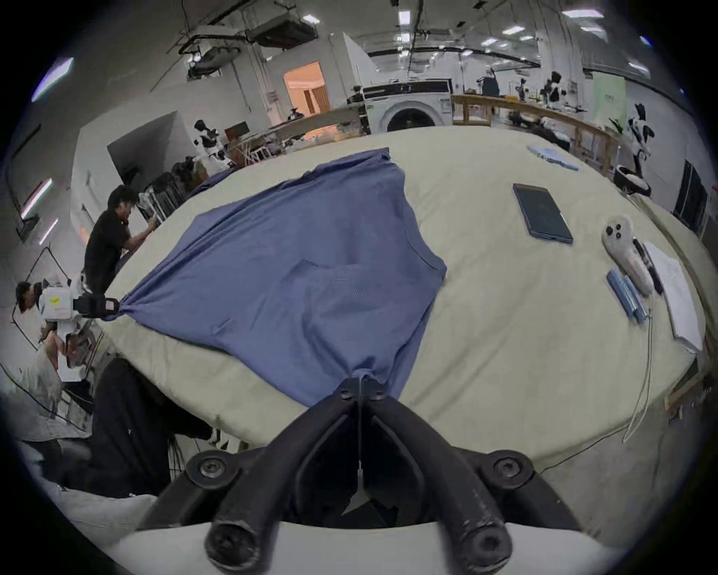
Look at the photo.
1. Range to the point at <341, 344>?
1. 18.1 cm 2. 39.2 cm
1. 18.1 cm
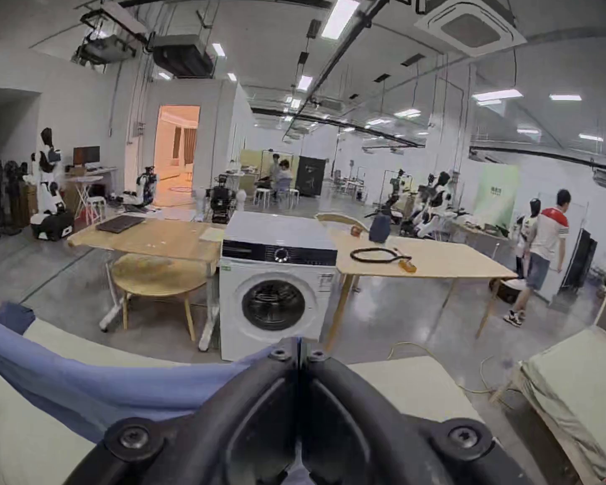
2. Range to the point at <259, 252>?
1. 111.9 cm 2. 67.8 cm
1. 111.9 cm
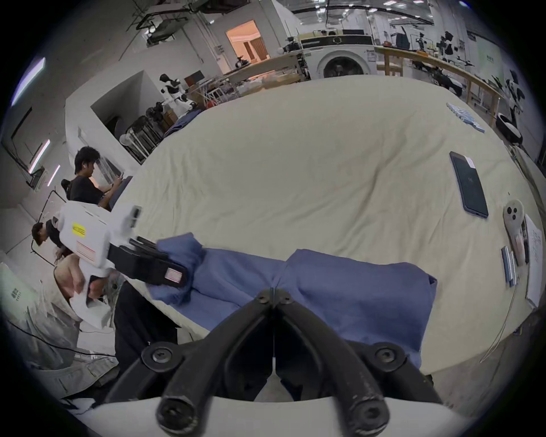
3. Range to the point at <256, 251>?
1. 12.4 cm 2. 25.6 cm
2. 25.6 cm
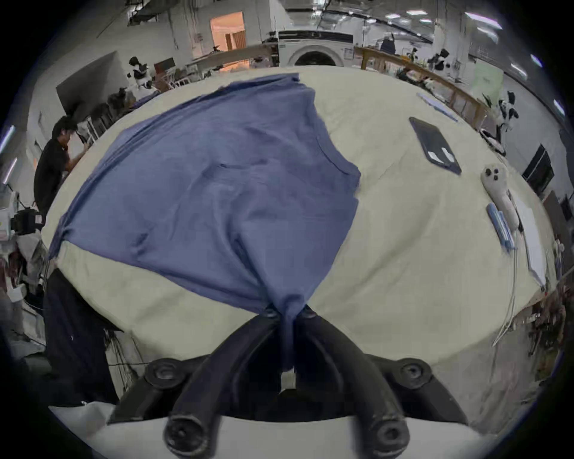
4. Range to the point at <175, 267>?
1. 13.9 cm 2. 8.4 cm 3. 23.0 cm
1. 13.9 cm
